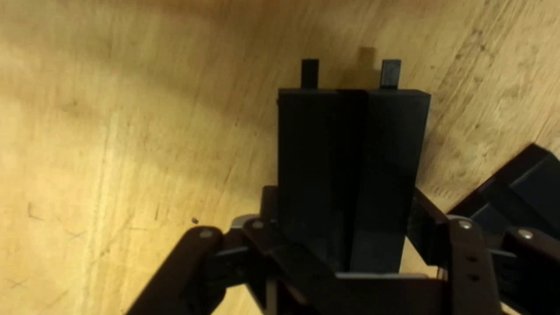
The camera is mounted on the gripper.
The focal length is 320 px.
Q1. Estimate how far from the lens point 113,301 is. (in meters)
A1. 0.23 meters or so.

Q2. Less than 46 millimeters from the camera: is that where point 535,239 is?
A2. No

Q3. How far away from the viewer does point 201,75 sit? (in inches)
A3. 7 inches from the camera.

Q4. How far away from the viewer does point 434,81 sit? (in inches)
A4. I'd estimate 6 inches.

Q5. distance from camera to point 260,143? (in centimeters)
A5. Estimated at 18 centimeters.

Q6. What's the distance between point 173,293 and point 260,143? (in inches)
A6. 4 inches

